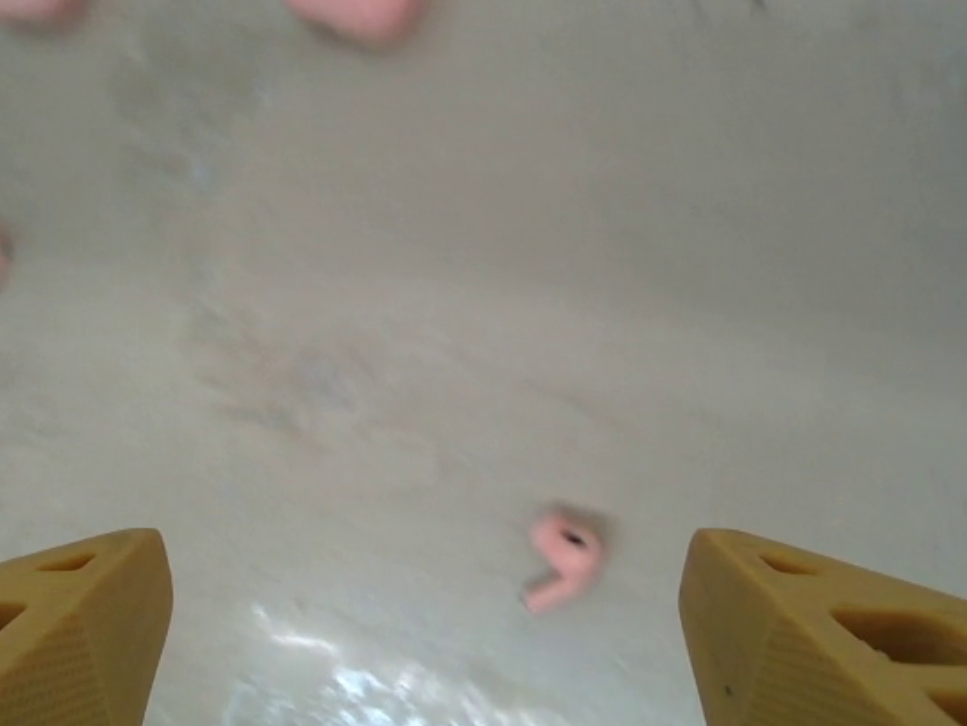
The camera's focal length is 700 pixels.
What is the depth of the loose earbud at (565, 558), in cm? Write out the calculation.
Physical span ≈ 2.9 cm
Edges: (561, 604), (571, 508)
Span in pixels = √((571 − 561)² + (604 − 508)²) = 97 px
Depth = focal length × physical span / span in pixels = 700 × 2.9 / 97 = 20.9 cm
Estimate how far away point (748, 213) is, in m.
0.212
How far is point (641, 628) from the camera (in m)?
0.208
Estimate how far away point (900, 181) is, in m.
0.198
